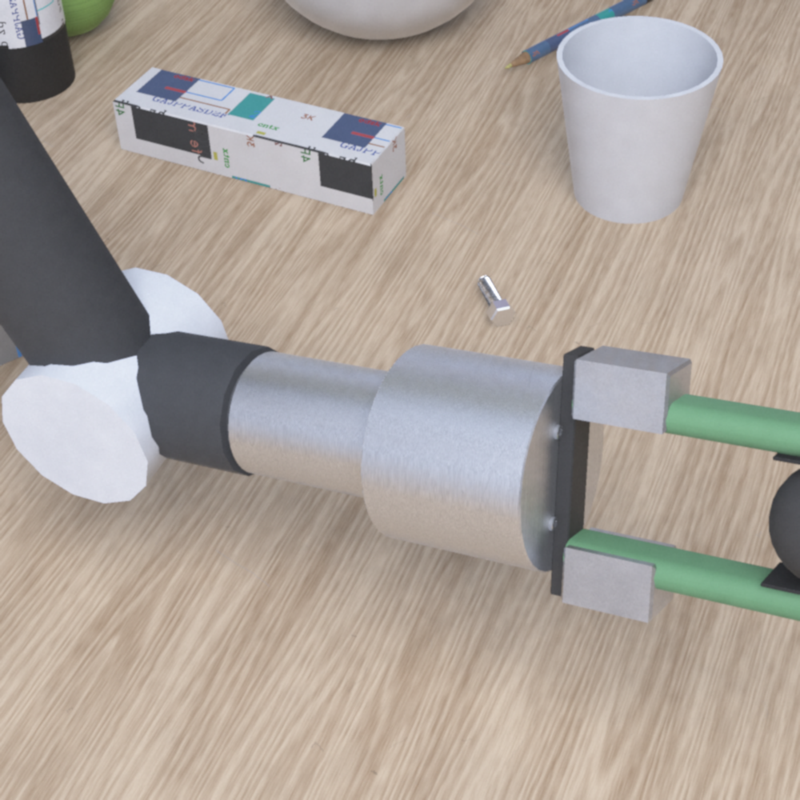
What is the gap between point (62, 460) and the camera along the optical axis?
2.051ft

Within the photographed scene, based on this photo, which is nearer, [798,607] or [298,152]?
[798,607]

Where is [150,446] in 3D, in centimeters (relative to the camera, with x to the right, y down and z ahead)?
(-9.9, 1.8, 60.4)

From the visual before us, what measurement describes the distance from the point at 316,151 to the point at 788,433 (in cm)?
45.1

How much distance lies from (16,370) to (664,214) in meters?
0.372

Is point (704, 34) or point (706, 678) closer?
point (706, 678)

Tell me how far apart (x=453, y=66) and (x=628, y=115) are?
22.6 cm

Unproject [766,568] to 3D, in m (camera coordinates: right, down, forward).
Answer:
(0.125, 0.057, 0.521)

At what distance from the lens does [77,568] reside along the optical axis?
69.3 cm

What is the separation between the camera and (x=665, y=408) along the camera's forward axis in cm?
50.7

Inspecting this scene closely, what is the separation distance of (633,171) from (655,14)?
0.257 meters

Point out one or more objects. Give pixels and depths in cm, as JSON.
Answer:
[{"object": "cup", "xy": [634, 134], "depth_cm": 82.3}, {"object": "bolt", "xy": [495, 302], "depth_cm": 80.5}]

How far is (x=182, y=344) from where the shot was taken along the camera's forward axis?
607 millimetres

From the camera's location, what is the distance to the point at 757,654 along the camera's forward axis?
0.645 metres

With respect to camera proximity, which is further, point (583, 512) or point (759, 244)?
point (759, 244)

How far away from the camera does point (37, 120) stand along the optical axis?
978 mm

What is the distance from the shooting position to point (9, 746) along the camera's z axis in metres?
0.622

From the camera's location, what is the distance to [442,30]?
104.7 cm
